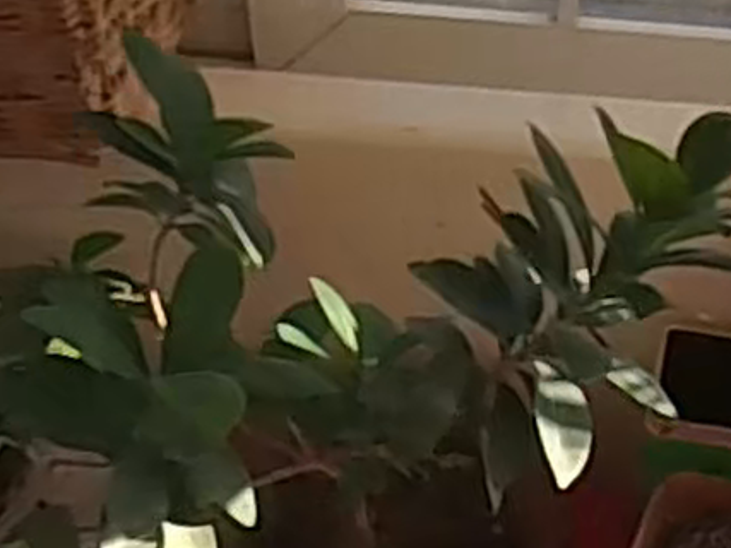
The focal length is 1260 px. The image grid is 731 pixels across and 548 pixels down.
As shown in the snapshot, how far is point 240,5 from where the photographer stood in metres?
0.823

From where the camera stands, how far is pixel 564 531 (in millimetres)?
736

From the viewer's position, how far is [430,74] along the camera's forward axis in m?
1.028

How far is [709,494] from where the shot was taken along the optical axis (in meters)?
0.615

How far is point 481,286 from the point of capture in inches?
18.52

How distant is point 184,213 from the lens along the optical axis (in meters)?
0.514

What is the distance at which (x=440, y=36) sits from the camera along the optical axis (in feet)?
3.309

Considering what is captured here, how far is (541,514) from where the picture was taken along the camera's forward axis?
72.7 cm

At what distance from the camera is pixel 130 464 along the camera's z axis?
1.337 ft

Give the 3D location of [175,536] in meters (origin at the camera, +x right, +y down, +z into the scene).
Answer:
(-0.061, 0.087, 0.432)

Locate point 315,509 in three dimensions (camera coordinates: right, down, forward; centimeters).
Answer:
(-2.5, 12.5, 68.1)

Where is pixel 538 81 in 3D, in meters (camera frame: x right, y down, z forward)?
(0.136, -0.151, 0.989)
